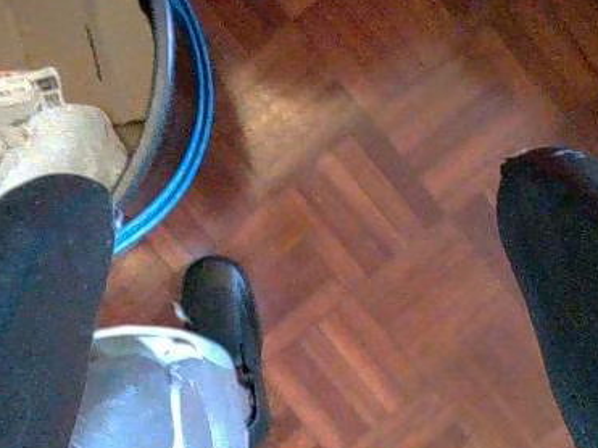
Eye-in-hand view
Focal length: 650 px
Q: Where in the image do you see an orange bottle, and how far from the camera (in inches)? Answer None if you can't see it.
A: None
Q: At which pixel can you see the parquet, and how far away, in inches? Answer None if you can't see it.
A: <436, 121>, 26.2in
